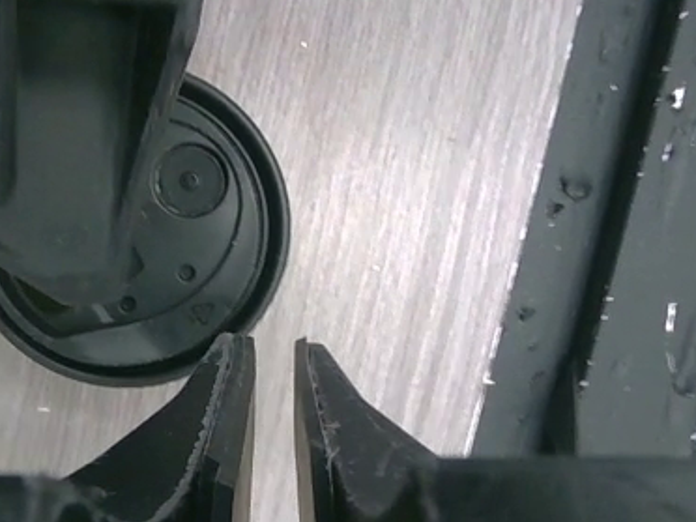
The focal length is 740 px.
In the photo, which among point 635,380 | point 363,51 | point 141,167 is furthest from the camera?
point 635,380

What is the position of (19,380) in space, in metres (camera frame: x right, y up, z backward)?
(-0.129, -0.047, -0.279)

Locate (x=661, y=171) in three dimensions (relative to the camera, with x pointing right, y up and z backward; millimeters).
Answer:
(132, 38, -321)

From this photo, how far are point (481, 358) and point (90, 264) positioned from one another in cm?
20.8

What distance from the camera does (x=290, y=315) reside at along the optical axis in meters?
0.296

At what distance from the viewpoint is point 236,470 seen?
0.283 ft

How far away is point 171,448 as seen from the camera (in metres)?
0.088

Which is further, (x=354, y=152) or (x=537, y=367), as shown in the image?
(x=537, y=367)

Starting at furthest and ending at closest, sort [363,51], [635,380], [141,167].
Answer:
[635,380] > [363,51] > [141,167]

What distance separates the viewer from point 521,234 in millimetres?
311

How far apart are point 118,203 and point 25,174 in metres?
0.017

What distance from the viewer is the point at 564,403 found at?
1.069ft

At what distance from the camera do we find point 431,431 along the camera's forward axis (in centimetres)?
31.1

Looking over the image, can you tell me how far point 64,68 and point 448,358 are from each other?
9.04 inches

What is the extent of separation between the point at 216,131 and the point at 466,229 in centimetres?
14.6

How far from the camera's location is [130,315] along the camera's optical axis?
0.185m

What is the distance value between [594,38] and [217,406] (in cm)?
27.8

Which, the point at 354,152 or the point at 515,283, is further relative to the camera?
the point at 515,283

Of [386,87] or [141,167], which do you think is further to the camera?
[386,87]

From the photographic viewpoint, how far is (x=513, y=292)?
1.065ft

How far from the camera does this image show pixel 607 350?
12.64 inches

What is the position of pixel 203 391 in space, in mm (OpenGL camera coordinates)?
(-22, -20, -110)

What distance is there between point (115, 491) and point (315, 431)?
0.030 m
